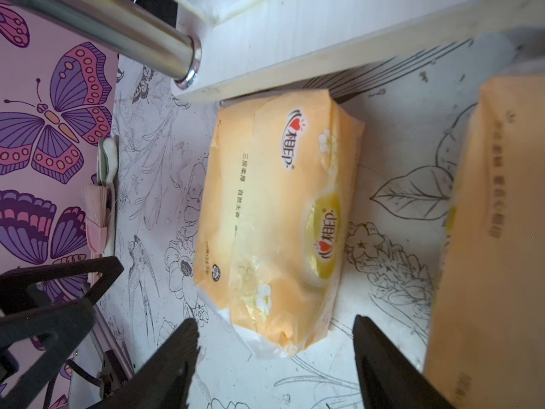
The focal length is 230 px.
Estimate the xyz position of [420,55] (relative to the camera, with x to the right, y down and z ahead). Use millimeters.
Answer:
(79, -74, 120)

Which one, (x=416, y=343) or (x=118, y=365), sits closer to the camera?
(x=416, y=343)

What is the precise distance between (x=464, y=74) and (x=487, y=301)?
96 millimetres

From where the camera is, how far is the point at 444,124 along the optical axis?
4.41 inches

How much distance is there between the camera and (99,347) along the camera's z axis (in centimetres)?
42.8

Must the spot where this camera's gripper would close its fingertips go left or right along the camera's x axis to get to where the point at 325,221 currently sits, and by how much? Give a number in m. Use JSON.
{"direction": "right", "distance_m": 0.023}

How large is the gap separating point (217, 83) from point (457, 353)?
0.504 ft

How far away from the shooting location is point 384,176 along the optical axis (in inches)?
5.09

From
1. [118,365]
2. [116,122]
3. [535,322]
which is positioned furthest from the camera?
[116,122]

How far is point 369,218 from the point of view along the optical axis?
5.25 inches

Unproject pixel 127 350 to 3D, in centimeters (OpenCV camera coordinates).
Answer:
(-21.7, 20.4, 35.1)

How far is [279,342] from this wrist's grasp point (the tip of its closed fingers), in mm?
30

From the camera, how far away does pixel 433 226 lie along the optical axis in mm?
113

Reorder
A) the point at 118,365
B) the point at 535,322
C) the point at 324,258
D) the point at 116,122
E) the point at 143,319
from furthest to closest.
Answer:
the point at 116,122, the point at 118,365, the point at 143,319, the point at 324,258, the point at 535,322

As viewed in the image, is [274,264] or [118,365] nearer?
[274,264]

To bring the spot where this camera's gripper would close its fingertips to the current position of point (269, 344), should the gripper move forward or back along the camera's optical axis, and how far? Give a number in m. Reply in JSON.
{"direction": "forward", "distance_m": 0.029}

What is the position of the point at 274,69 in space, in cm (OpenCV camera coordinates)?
(0.1, -5.7, 10.3)

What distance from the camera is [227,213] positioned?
156 mm

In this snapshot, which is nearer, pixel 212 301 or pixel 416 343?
pixel 416 343

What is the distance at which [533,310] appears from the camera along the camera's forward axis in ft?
0.223

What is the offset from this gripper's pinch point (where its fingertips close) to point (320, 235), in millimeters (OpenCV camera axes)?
(20, -36, 12)

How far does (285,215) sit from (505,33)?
4.93 inches

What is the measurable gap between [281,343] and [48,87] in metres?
0.590

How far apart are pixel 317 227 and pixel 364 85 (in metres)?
0.091

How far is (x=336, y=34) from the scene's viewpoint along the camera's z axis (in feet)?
0.268

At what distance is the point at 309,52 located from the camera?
0.089 metres

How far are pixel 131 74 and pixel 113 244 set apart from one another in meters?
0.275
